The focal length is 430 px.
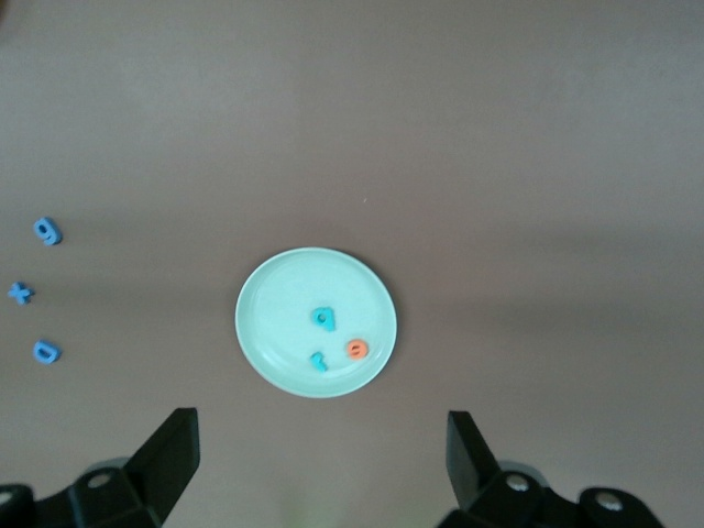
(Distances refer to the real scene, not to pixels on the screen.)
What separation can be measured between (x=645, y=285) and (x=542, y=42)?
295 millimetres

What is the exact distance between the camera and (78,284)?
56.1 cm

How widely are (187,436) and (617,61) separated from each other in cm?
50.6

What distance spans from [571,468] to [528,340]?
20.3 centimetres

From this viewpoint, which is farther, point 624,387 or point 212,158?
point 624,387

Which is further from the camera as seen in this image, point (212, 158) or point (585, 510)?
point (212, 158)

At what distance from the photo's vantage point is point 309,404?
581 mm

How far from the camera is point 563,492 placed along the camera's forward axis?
58.2cm

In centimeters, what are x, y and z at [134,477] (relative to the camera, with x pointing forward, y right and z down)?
(11.3, -5.9, 5.7)

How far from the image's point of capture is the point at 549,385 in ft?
1.760

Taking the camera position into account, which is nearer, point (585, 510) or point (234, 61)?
point (585, 510)

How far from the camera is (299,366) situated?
0.556 m

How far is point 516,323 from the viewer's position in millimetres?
517

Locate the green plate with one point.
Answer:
(287, 296)

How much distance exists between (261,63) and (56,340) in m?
0.472

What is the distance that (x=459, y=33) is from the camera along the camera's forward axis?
0.434 m

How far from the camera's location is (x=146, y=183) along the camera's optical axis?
1.677 feet

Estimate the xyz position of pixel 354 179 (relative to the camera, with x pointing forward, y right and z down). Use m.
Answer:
(0.486, 0.000, -0.098)
